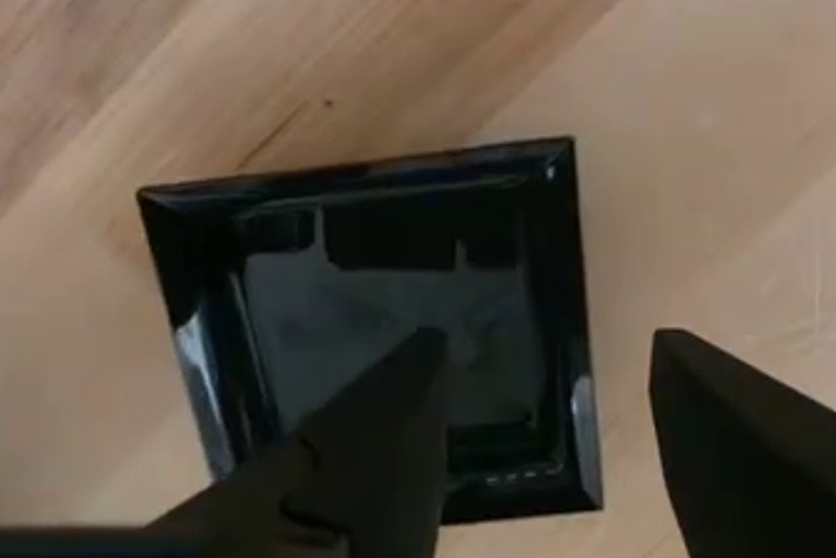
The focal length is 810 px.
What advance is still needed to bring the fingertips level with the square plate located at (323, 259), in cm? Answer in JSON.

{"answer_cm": 1.7}

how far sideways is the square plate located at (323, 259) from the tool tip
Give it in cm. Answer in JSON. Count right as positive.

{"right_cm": -3.4}

